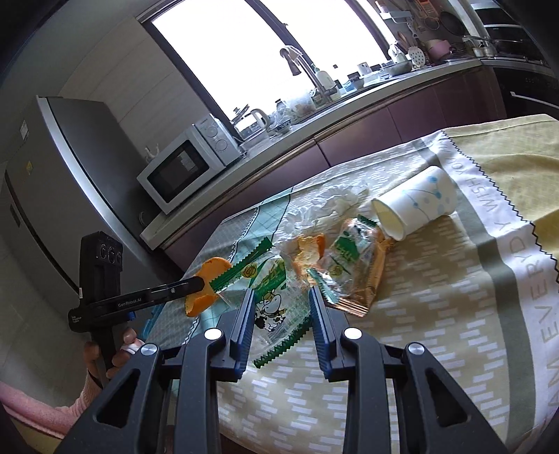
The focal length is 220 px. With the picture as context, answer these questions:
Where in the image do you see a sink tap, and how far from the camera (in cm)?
(294,64), 77.8 cm

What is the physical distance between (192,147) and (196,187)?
0.588 feet

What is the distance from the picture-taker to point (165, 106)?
96.7 cm

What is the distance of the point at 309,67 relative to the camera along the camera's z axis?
0.918 metres

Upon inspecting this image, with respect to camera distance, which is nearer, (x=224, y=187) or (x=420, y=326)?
(x=420, y=326)

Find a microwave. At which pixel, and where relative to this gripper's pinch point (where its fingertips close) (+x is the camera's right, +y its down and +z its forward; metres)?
(184, 167), offset (-0.422, -0.362, 0.703)

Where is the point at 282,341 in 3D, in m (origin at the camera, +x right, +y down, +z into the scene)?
(0.001, 0.061, 0.121)

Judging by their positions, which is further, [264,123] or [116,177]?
[264,123]

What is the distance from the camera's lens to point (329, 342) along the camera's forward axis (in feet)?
0.244

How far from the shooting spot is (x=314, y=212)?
300 millimetres

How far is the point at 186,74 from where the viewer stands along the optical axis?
928mm

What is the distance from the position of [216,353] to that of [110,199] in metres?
0.932

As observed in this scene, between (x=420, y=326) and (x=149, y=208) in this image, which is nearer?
(x=420, y=326)

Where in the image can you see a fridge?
(52, 174)

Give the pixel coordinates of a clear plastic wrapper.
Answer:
[273,307]

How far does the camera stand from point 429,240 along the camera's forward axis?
0.576 feet

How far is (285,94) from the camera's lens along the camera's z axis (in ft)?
3.393

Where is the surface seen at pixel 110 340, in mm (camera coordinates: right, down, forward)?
(-198, 114, 170)

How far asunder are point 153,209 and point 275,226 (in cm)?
87.0

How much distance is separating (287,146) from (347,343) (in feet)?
2.299

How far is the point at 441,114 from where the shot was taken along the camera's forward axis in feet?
2.135
